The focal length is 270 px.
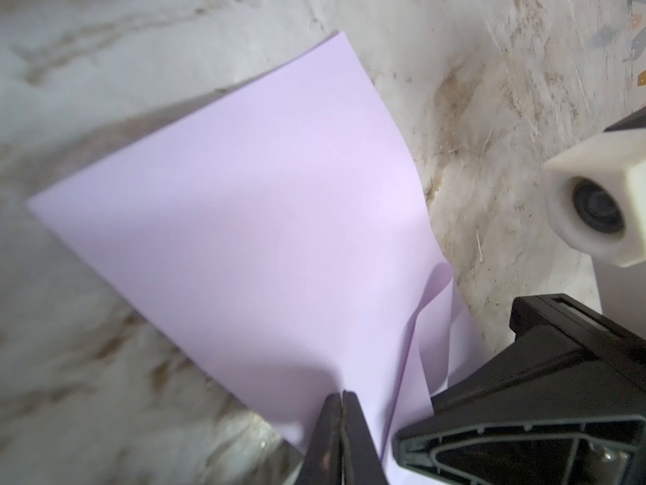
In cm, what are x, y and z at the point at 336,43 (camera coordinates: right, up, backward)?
(0.5, 6.3, -9.6)

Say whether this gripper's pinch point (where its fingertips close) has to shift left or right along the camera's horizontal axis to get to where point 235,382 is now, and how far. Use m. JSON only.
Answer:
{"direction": "left", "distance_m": 0.030}

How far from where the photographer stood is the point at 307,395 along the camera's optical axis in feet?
0.29

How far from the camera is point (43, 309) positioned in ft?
0.19

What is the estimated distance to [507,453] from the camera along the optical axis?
0.359 ft

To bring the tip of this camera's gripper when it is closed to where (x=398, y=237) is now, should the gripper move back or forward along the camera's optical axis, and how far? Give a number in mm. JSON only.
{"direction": "forward", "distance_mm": 20}

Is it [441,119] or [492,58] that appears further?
[492,58]

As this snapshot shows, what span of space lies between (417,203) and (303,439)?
9.5cm

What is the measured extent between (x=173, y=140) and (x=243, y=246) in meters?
0.03

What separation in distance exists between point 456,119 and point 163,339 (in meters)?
0.15

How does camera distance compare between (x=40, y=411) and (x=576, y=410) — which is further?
(x=576, y=410)

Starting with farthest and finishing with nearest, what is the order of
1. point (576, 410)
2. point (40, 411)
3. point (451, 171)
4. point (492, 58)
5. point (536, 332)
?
point (492, 58) > point (451, 171) > point (536, 332) > point (576, 410) > point (40, 411)

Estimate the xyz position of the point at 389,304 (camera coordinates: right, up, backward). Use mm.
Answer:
(27, -24, -109)

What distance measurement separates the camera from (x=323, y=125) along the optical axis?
0.301 feet

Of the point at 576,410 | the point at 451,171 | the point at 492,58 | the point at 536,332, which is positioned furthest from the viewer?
the point at 492,58

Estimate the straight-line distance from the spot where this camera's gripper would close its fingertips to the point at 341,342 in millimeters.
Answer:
22

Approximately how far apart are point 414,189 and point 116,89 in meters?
0.10

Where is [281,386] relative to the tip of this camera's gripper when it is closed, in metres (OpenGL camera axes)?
(-0.018, 0.013, 0.007)

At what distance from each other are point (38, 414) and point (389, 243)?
0.10m

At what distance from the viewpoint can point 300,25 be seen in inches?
3.51

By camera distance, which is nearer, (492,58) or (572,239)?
(572,239)

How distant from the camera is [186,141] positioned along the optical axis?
0.07m

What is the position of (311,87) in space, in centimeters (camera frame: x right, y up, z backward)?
(-0.3, 4.6, -9.0)

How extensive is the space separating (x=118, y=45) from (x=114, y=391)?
72 millimetres

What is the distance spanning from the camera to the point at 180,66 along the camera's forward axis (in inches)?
2.81

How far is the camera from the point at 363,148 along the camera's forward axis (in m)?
0.10

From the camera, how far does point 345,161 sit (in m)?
0.10
